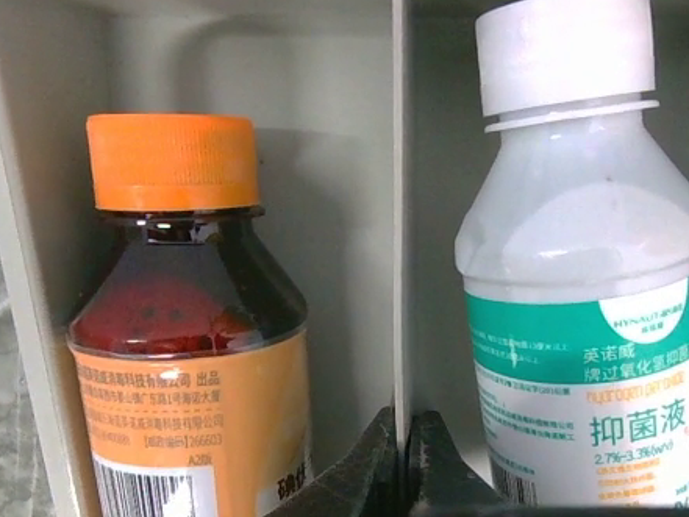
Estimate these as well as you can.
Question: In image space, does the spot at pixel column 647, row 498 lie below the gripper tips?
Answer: yes

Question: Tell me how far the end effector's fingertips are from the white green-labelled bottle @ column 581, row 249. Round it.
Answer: about 0.07 m

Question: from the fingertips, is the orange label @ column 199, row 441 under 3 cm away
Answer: no

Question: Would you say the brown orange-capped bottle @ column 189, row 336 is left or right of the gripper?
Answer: left

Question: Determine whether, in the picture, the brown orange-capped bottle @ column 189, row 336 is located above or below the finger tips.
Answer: above

